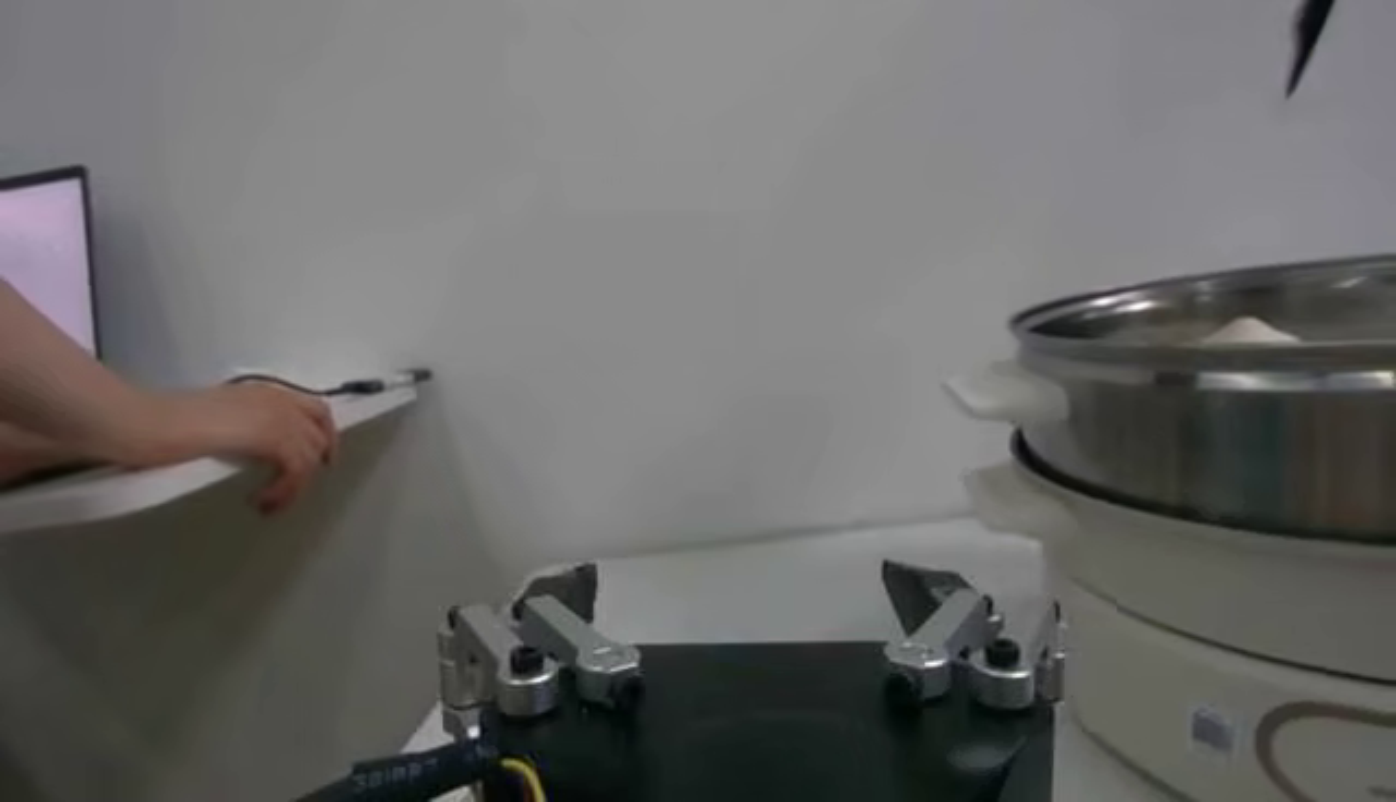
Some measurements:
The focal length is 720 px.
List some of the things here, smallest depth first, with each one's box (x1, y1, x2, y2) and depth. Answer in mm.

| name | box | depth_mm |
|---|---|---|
| metal steamer pot | [947, 257, 1396, 545] | 262 |
| white electric cooker | [966, 462, 1396, 802] | 298 |
| white food item | [1200, 316, 1300, 347] | 414 |
| laptop | [0, 166, 100, 484] | 672 |

